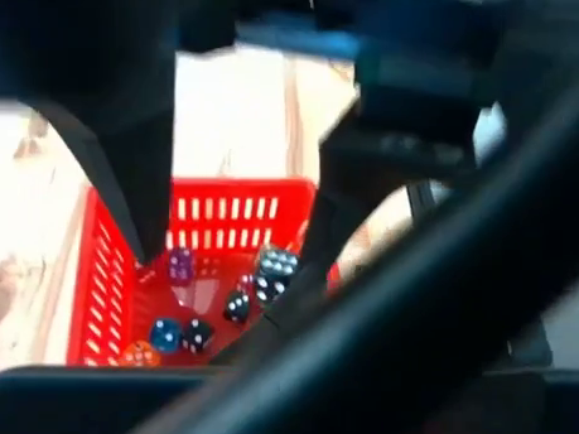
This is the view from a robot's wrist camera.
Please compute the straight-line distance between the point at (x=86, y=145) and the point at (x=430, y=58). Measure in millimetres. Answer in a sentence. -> The direct distance between the point at (x=86, y=145) and the point at (x=430, y=58) works out to 93 mm.
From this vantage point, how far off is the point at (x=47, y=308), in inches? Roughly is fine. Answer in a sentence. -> The point at (x=47, y=308) has a depth from the camera of 8 in.
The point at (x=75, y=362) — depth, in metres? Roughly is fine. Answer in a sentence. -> Looking through the camera, the point at (x=75, y=362) is about 0.15 m away.
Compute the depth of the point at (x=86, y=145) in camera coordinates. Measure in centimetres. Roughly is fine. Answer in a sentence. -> The depth of the point at (x=86, y=145) is 12 cm.
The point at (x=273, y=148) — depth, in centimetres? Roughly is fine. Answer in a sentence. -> The point at (x=273, y=148) has a depth from the camera of 31 cm.
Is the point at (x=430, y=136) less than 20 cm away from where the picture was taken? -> yes
